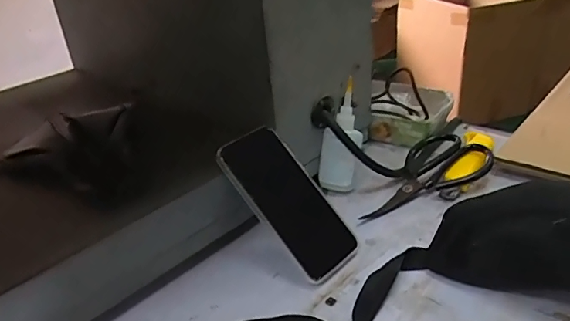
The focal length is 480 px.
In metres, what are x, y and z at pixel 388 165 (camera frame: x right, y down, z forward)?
(0.153, 0.007, 0.702)

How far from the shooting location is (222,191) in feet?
1.633

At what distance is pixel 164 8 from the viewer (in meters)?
0.605

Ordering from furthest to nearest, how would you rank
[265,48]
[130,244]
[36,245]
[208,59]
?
[208,59], [265,48], [130,244], [36,245]

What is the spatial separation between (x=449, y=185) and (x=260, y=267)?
0.817ft

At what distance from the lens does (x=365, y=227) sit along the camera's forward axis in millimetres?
539

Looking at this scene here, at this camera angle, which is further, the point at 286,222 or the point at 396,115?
the point at 396,115

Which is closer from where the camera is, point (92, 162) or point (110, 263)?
point (110, 263)

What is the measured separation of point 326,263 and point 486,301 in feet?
0.483

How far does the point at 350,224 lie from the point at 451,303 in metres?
0.147

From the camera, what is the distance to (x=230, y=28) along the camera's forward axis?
20.56 inches

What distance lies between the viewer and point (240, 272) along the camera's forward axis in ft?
1.584

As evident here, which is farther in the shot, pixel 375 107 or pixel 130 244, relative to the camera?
pixel 375 107

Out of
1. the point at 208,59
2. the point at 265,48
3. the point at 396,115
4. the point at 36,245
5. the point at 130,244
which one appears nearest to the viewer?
the point at 36,245

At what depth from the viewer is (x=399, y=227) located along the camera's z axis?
1.766 ft

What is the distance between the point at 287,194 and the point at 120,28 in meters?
0.398

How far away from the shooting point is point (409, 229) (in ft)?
1.736

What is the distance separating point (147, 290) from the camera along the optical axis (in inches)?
18.41

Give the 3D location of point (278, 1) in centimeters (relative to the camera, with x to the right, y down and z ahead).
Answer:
(-0.8, -20.3, 60.6)

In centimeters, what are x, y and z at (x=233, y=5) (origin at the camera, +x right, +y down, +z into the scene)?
(-5.3, -15.9, 48.7)

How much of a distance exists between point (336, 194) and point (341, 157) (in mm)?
48

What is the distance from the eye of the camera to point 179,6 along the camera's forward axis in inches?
22.72

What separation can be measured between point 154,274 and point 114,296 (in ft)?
0.135
